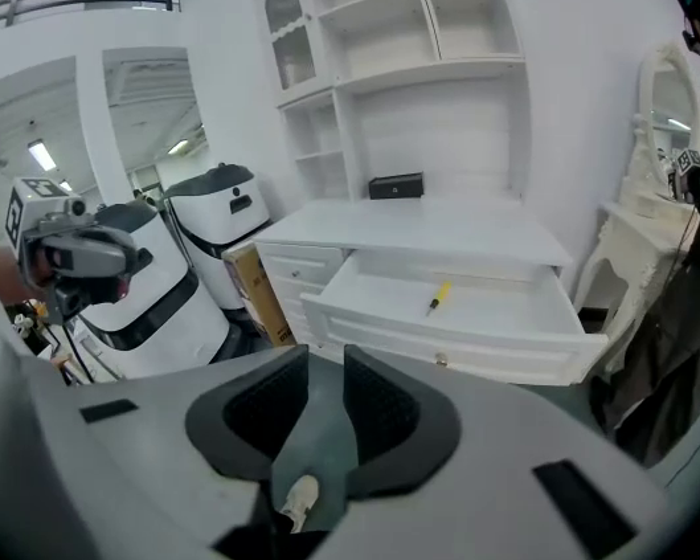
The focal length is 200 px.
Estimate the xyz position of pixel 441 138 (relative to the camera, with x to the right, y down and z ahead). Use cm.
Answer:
(41.2, -59.5, 70.1)

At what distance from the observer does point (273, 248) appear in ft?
2.245

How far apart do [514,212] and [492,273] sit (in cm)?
26.6

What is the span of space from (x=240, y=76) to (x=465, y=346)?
1755 mm

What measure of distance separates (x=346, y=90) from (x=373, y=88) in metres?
0.122

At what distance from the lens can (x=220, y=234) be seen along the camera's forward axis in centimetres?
91.2

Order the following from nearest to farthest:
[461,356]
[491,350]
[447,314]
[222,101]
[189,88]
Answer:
[491,350] < [461,356] < [447,314] < [222,101] < [189,88]

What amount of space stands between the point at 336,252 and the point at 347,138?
510 mm

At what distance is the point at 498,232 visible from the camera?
478 mm

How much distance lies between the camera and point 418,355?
14.89 inches

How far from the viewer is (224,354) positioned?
3.021 feet

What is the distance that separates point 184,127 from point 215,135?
353.6 centimetres

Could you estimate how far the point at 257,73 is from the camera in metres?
0.747

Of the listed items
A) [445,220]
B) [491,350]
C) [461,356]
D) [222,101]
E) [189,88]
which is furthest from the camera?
[189,88]

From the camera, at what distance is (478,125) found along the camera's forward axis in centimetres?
60.7

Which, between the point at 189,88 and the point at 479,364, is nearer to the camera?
the point at 479,364

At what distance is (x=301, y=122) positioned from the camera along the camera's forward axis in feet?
2.532

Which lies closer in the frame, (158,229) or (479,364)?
(479,364)

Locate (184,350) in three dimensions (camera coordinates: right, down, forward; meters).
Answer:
(-0.714, 0.336, 0.701)

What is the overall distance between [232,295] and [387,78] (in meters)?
1.319

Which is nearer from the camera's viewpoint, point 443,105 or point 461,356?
point 461,356

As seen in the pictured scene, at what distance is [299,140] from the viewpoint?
0.797 m

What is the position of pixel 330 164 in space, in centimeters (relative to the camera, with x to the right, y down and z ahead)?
(-10.0, -62.2, 96.5)
